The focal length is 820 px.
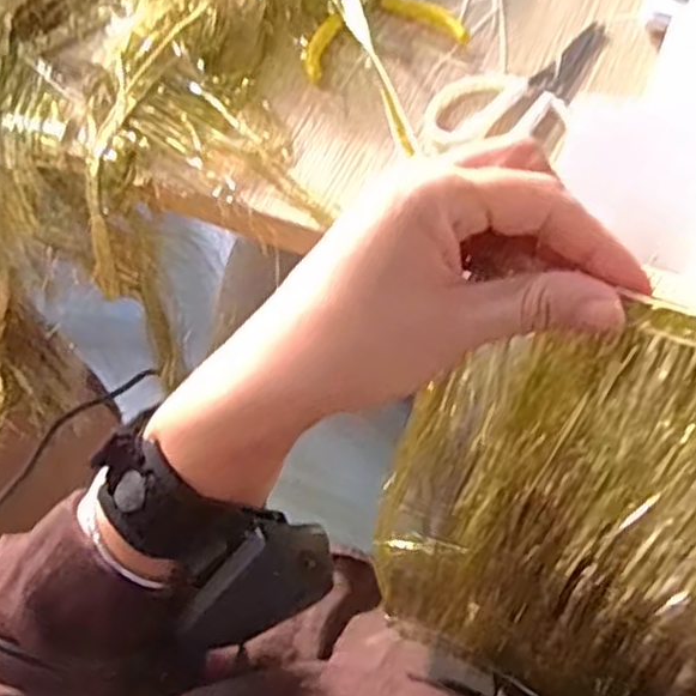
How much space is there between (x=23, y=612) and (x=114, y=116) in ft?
1.01

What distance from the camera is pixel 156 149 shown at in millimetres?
505

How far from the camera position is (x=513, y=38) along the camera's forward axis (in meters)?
0.56

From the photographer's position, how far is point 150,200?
1.681 ft

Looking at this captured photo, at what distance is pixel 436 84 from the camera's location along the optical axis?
540 millimetres

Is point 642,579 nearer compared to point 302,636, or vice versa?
point 642,579

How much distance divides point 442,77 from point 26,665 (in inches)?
16.40

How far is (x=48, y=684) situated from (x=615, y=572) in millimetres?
236

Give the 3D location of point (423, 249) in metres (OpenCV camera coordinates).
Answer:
(0.024, -0.030, 0.275)

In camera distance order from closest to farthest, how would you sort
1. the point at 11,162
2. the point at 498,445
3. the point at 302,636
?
the point at 498,445, the point at 302,636, the point at 11,162

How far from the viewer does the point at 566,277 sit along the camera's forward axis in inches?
11.03

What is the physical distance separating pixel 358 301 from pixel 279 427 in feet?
0.17

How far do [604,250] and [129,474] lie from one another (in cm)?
18.4

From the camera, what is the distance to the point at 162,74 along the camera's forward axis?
1.714 feet

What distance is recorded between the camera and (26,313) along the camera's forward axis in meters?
0.68

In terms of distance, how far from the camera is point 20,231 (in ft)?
1.87

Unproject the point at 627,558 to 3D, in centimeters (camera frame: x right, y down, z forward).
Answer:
(9.7, 7.4, 27.7)

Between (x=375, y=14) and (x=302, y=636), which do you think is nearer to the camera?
(x=302, y=636)

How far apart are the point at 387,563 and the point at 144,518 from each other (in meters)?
0.12

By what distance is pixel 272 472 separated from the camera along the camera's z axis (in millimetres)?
313

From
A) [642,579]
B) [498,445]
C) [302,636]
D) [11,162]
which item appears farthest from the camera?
[11,162]

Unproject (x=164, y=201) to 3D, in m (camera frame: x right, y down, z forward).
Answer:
(-0.111, -0.084, 0.512)
